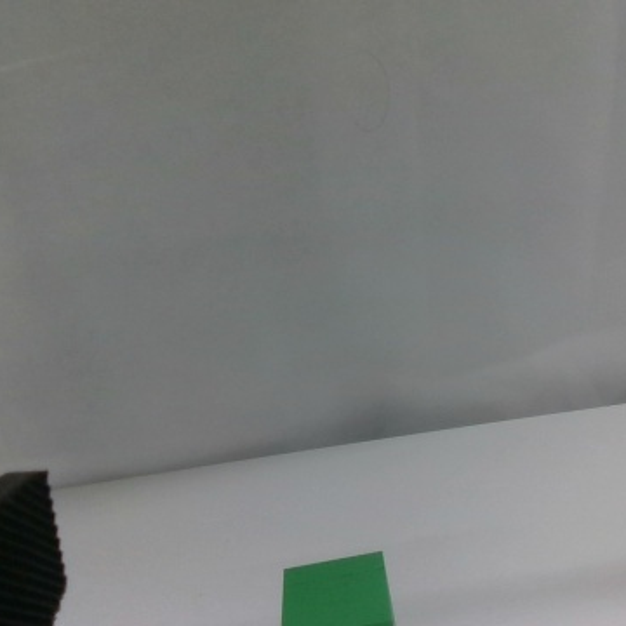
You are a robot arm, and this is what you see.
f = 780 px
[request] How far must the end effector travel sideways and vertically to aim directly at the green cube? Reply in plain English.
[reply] Depth aside, aligning with the green cube needs a move of 0.02 metres to the left and 0.18 metres down.
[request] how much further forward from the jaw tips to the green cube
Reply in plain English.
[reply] The forward offset of the green cube from the gripper's fingertips along the gripper's pointing direction is 0.21 metres.
